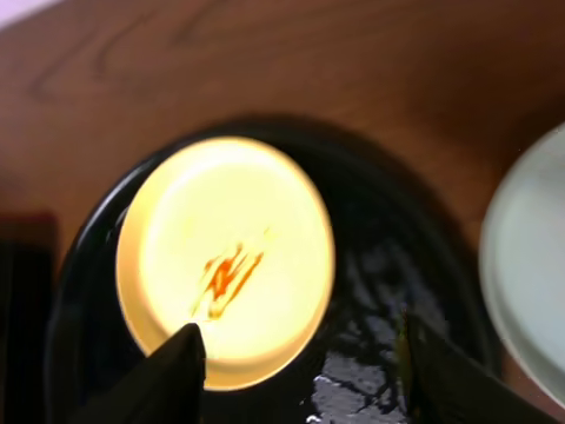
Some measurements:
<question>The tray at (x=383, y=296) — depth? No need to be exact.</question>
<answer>Approximately 26 centimetres.</answer>
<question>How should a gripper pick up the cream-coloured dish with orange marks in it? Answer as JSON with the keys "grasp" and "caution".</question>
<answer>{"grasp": "pinch the rim", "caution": "keep it level and do not squeeze hard"}</answer>
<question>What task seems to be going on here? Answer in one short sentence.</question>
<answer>The gripper seems to be handling tableware on a table.</answer>
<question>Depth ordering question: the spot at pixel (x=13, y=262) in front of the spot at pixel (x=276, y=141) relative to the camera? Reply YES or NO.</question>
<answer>NO.</answer>
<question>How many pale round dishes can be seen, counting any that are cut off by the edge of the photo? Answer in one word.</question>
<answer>Two</answer>
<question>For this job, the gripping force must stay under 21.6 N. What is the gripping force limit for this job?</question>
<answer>21.6 N</answer>
